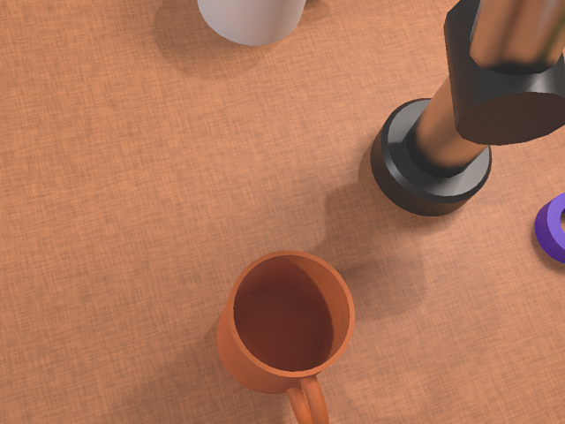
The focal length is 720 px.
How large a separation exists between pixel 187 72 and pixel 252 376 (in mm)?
242

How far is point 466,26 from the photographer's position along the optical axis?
409mm

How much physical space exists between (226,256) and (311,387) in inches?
5.01

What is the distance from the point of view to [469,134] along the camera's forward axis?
16.72 inches

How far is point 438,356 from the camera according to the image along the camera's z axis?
500 millimetres

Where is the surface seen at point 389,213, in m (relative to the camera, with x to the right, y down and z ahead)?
(0.080, 0.001, 0.533)

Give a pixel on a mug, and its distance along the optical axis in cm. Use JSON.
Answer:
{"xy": [286, 329], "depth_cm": 48.4}

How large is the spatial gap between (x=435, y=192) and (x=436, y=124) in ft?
0.20

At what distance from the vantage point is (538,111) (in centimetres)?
40.0

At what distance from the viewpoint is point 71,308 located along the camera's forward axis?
46.9 centimetres

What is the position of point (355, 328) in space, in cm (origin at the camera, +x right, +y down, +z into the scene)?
(5.0, 8.0, 49.7)

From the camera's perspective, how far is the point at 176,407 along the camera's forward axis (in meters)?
0.46

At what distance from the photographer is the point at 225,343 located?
0.43m

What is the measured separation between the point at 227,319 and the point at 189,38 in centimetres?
24.9

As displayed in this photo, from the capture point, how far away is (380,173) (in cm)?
52.5

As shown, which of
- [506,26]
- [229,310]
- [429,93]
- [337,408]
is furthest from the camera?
[429,93]

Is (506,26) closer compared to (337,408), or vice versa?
(506,26)

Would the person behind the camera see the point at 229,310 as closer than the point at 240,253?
Yes
